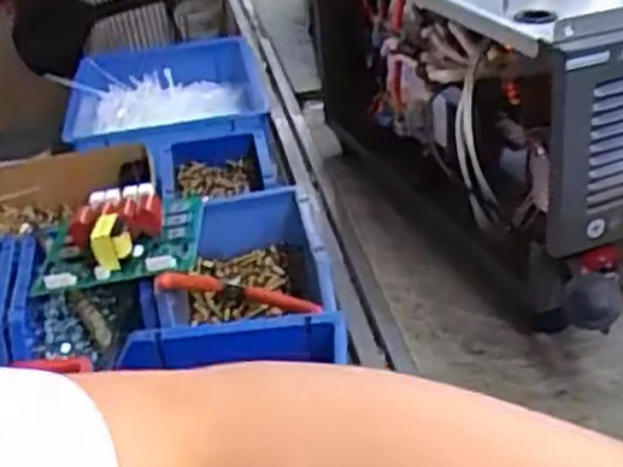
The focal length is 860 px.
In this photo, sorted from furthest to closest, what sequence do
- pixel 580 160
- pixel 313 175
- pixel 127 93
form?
1. pixel 127 93
2. pixel 313 175
3. pixel 580 160

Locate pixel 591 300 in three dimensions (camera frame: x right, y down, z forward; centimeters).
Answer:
(19.8, 4.7, 59.8)

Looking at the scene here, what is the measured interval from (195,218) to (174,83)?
1.450 feet

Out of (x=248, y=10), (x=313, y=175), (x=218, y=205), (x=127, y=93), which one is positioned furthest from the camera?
(x=248, y=10)

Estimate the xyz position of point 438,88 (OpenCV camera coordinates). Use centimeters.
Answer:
(11.3, -12.9, 76.4)

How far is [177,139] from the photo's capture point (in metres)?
0.88

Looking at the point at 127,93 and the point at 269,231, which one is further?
the point at 127,93

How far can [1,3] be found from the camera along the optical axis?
58.01 inches

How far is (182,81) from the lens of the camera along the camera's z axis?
111.5cm

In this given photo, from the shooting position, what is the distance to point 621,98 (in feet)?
1.87

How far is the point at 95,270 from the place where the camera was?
0.62 m

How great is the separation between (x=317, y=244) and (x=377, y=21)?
326 mm

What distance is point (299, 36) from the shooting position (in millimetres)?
1511

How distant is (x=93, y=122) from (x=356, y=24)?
0.40 meters

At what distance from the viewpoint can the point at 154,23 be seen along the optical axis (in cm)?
133.4

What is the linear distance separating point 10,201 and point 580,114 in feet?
1.84

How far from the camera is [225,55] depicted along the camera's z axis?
3.666 feet

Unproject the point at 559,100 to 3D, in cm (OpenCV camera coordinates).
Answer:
(16.4, -8.8, 56.1)

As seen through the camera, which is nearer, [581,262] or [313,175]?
[581,262]

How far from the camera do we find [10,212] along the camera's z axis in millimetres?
868

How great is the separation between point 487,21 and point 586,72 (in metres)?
0.10

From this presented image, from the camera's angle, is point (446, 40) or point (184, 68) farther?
point (184, 68)

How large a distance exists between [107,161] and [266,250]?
23.2 centimetres
